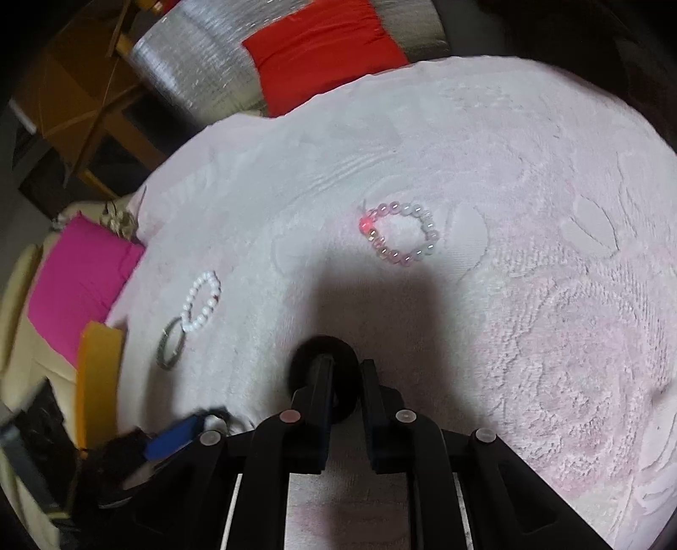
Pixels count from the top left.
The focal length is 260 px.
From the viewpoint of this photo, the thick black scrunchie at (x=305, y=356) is 148 millimeters away.
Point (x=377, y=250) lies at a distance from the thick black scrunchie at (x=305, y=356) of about 78 millimeters.
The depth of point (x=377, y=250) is 160 millimeters.
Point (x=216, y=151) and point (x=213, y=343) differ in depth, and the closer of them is point (x=213, y=343).
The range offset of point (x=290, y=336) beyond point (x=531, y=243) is 42 millimeters.
